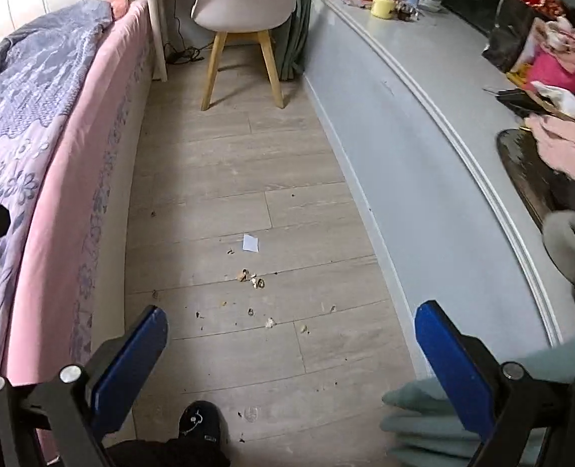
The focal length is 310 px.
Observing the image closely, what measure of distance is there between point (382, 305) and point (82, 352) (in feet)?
2.82

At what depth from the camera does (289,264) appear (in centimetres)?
98.9

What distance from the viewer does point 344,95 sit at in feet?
3.70

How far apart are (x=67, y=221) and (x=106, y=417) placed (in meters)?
0.64

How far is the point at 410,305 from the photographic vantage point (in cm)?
88.7

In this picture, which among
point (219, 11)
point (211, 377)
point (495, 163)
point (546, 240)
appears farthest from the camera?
point (219, 11)

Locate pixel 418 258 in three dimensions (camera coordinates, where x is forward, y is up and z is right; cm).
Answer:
(82.9, -7.4, 37.5)

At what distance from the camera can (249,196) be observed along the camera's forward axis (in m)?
1.11

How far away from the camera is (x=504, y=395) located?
63mm

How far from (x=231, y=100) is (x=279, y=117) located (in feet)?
0.90

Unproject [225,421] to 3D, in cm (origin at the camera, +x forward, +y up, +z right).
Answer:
(73.4, -52.3, -17.3)

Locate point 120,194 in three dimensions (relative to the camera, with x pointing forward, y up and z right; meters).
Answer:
(0.951, 0.131, -0.576)

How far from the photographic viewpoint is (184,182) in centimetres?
111.7

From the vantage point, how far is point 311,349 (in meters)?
0.86

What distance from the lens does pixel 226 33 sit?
3.736 ft

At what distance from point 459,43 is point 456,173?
68.3 centimetres

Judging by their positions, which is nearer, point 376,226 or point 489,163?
point 489,163

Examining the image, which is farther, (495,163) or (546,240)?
(495,163)

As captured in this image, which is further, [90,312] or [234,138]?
[234,138]

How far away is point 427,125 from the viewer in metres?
0.69

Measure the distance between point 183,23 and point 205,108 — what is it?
0.79m

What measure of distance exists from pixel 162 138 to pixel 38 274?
0.96 m

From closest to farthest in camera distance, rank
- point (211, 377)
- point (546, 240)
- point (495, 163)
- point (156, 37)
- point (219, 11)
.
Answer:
point (546, 240) → point (495, 163) → point (211, 377) → point (219, 11) → point (156, 37)
